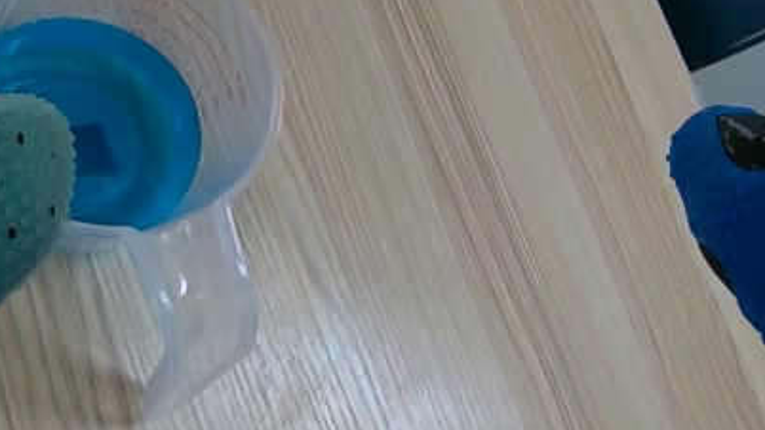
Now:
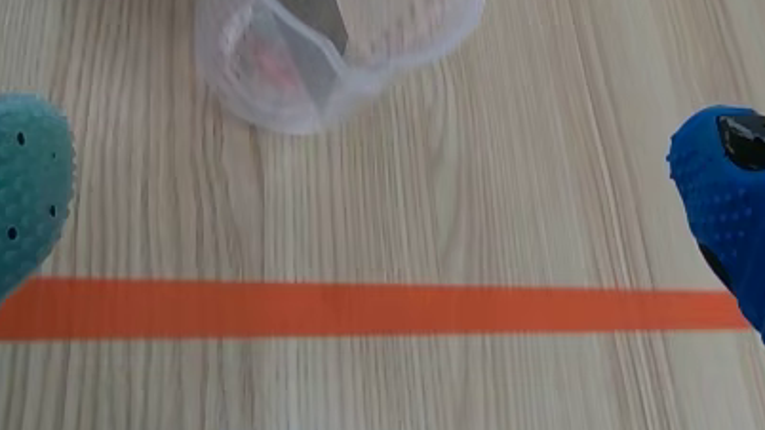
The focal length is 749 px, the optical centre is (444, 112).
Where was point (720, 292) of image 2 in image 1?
out of view
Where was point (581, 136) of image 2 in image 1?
out of view
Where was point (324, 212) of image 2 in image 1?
out of view
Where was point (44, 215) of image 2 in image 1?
on the gripper
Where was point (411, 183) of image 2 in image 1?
out of view
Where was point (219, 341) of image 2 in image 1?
out of view
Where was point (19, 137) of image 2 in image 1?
on the gripper
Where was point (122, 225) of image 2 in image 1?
out of view
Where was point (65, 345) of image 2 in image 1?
out of view
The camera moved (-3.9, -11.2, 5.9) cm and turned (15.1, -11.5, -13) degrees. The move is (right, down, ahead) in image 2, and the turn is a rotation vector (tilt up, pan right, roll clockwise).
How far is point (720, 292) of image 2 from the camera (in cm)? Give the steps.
Match in image 1: out of view, so can't triangulate
Depth ≈ 39.3 cm
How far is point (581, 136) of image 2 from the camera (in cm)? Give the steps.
Match in image 1: out of view, so can't triangulate
Depth ≈ 38.9 cm
